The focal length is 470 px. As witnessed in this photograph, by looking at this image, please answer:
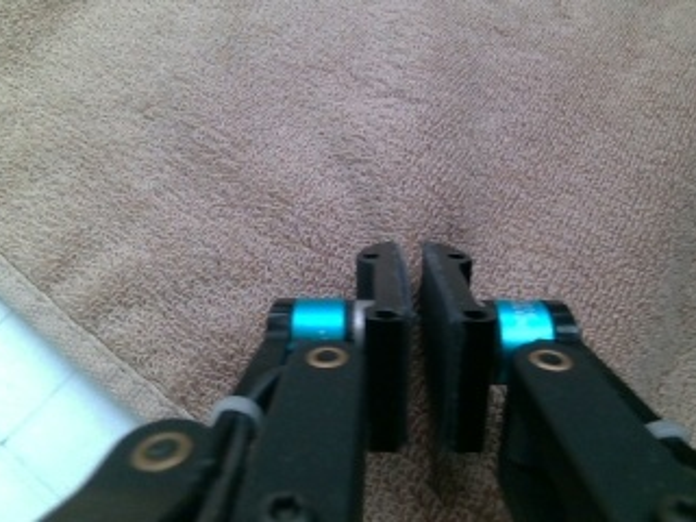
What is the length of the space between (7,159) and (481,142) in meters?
0.127

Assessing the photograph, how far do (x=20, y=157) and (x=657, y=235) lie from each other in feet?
0.532

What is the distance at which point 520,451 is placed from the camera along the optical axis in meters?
0.071

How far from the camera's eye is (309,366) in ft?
0.225

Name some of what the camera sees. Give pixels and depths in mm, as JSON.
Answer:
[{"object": "towel", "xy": [229, 131], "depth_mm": 134}]

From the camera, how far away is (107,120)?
0.133m

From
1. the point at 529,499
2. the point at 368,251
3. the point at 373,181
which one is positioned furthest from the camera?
the point at 373,181

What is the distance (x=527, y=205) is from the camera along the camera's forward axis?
122 millimetres

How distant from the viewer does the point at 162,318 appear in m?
0.096

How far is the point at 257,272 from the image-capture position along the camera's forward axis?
105 millimetres

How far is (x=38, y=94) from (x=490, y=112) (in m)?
0.136

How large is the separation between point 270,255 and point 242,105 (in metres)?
0.059

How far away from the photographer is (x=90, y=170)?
12.0 cm

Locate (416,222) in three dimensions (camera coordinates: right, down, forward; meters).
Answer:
(0.017, -0.009, 0.116)

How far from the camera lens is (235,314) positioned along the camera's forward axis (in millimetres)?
98

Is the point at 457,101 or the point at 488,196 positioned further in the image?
the point at 457,101

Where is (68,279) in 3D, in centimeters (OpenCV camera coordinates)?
(-5.7, 0.4, 9.8)

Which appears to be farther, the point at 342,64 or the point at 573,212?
the point at 342,64
